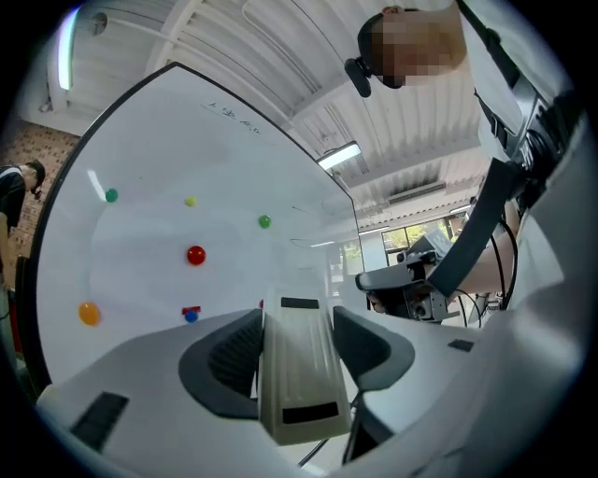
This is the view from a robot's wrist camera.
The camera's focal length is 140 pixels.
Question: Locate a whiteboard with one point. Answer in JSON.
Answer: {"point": [187, 168]}

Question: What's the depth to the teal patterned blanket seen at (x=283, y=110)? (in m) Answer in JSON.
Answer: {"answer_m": null}

